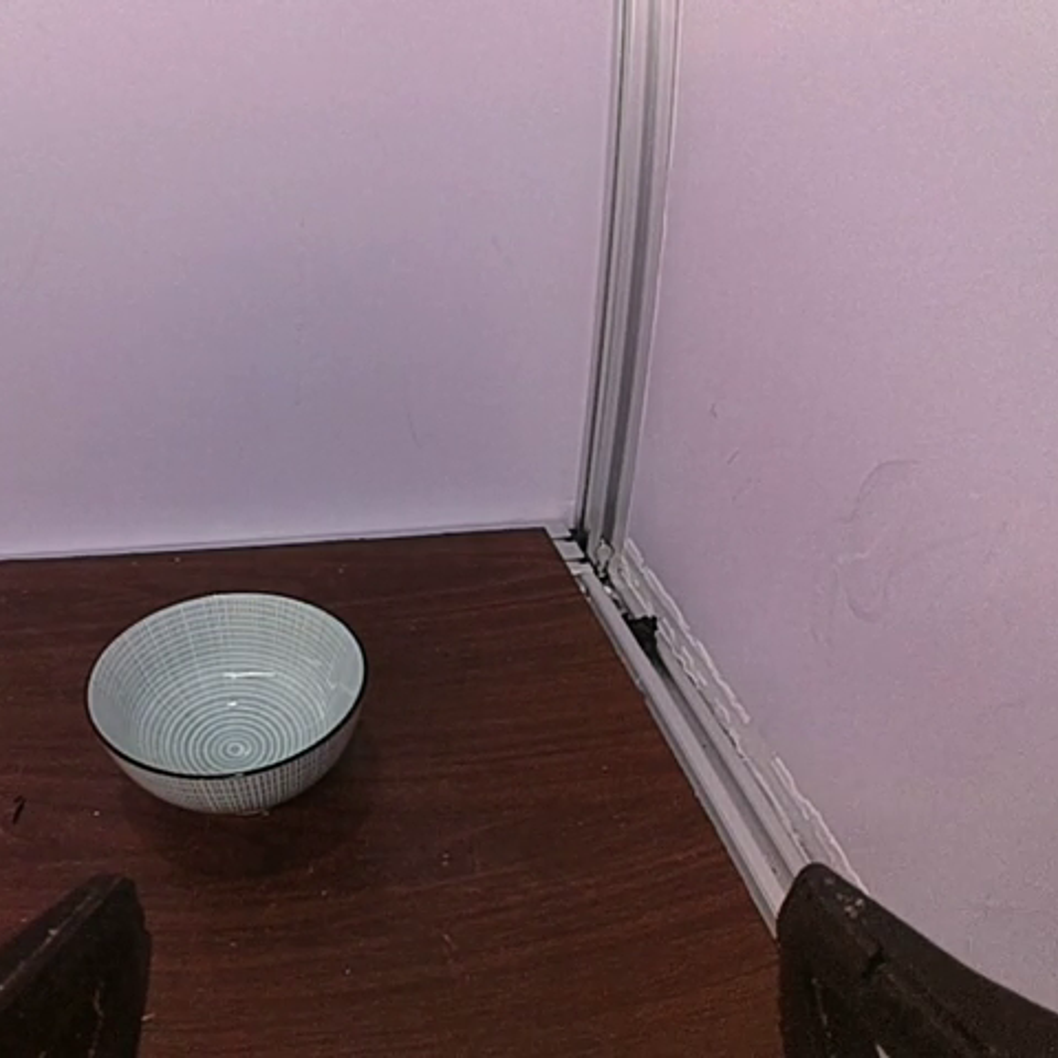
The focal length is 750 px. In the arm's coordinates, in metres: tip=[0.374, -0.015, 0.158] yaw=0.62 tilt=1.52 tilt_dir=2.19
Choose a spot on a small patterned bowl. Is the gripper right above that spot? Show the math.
Small patterned bowl: pixel (223, 699)
Spot straight below the gripper: below the image
Gap right in the image ≈ -0.099 m
Gap up in the image ≈ 0.182 m
Image right, in the arm's axes = (cos(yaw), sin(yaw)) = (cos(0.62), sin(0.62)) = (0.814, 0.581)
Image up, in the arm's axes = (-sin(yaw), cos(yaw)) = (-0.581, 0.814)
Move = gap right × image right + gap up × image up = -0.099 × (0.814, 0.581) + 0.182 × (-0.581, 0.814) = (-0.186, 0.091) m
Goal = tip + move = (0.374, -0.015) + (-0.186, 0.091) = (0.188, 0.076) m
Distance to move = √((-0.186)² + 0.091²) = 0.207 m
Lined up (within 0.02 m)? 0.207 ≥ 0.02, so no
